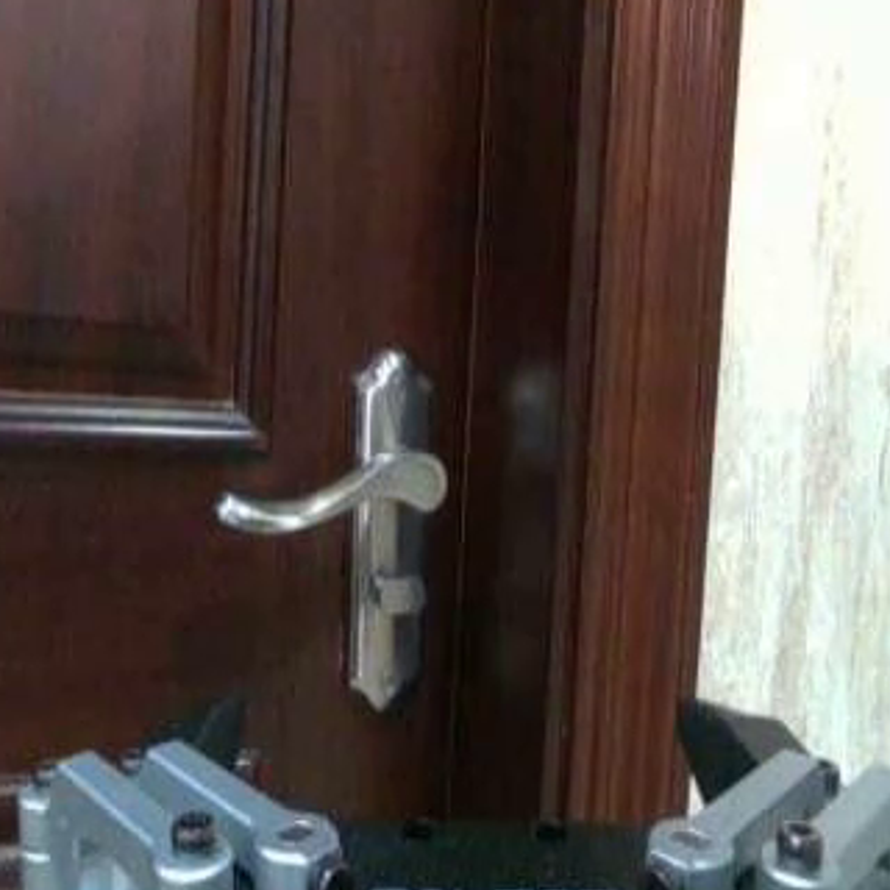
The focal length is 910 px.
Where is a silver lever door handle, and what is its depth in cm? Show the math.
Position in the image: (401, 476)
Opposite edges: (217, 513), (445, 476)
Apparent size = √((445 − 217)² + (513 − 476)²) = 231 px
Actual size ≈ 11.7 cm
Depth = focal length × actual size ÷ apparent size = 910 × 11.7 ÷ 231 = 46.1 cm
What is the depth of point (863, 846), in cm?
14.7
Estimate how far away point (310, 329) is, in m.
0.48
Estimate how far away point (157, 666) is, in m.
0.46
